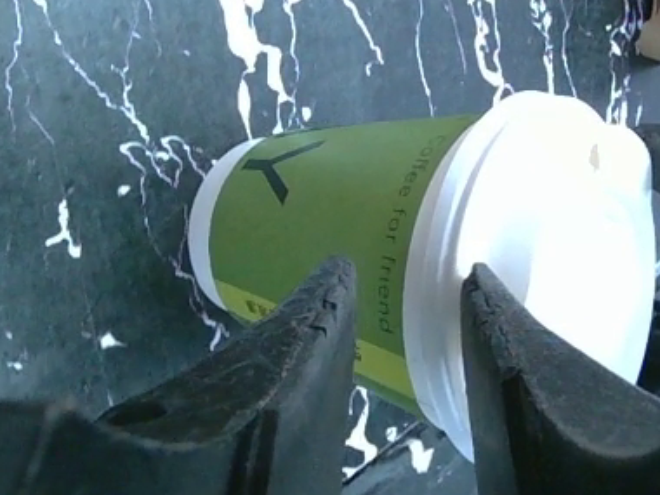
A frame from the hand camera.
Operator: Along the camera's depth axis, how much farther is the spot at [587, 6] than the spot at [388, 49]? Roughly is fine. Say it as you would aloud.
Robot: one hundred eight millimetres
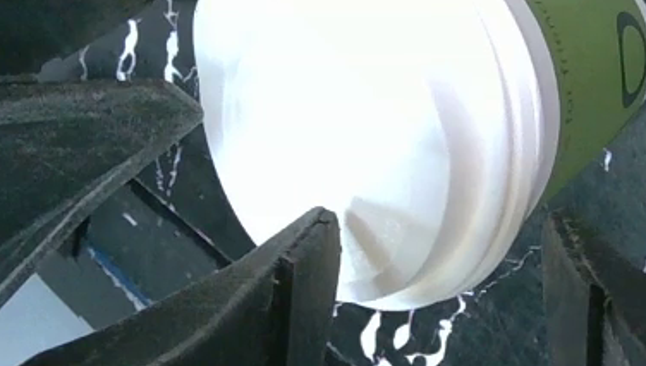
Operator: Along the camera's depth axis, how much farther is the spot at [30, 313] than the spot at [339, 14]? Roughly is fine. Say it as you would aloud.
Robot: four hundred forty-eight millimetres
